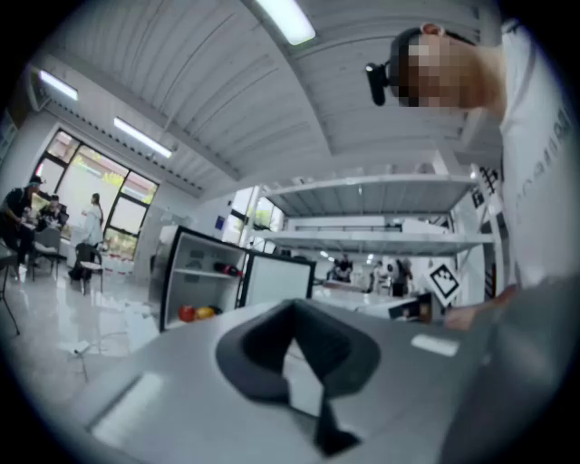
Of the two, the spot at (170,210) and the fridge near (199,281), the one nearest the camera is the fridge near (199,281).
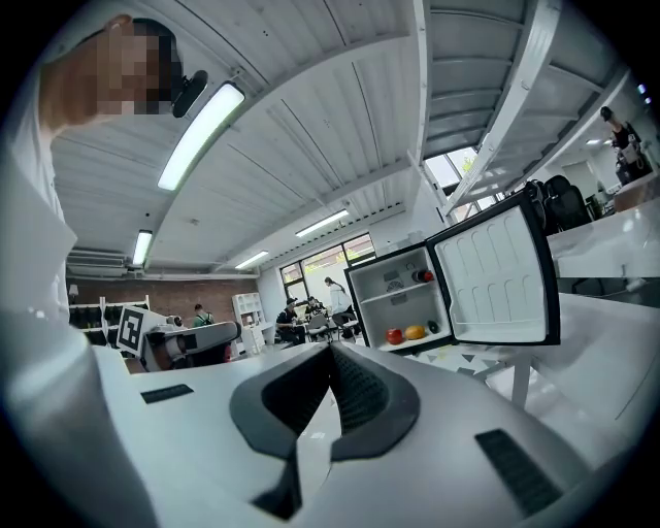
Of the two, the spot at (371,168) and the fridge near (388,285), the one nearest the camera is the fridge near (388,285).
